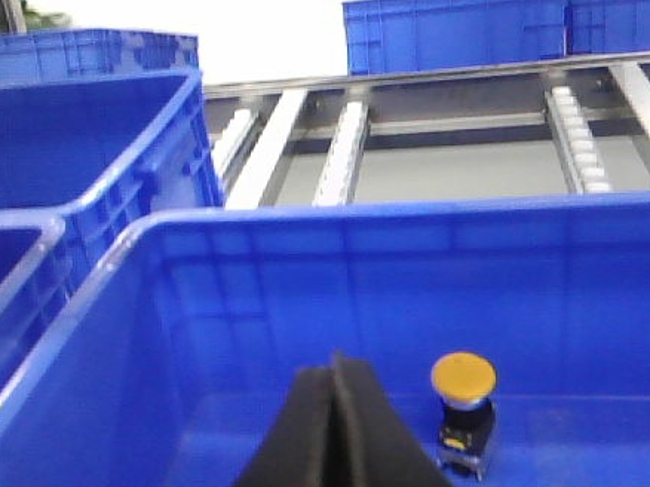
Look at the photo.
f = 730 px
Query: position of the yellow button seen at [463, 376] wrt camera, x right, y down, z forward, units centimetres?
Result: [8.8, 9.6, 44.5]
